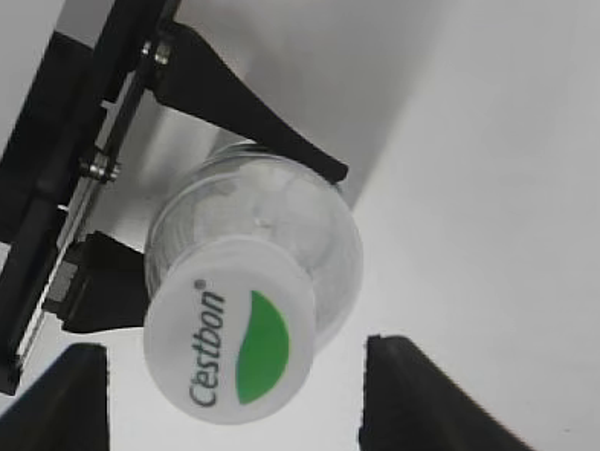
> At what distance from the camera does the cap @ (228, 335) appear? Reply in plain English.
The camera is 128 mm from the cap @ (228, 335).
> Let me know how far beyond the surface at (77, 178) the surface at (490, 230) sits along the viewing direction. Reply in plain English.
Around 94 mm deeper.
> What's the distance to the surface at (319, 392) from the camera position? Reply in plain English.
That's 316 mm.
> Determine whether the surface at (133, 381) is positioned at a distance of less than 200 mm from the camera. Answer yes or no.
no
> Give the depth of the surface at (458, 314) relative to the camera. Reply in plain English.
I'd estimate 309 mm.
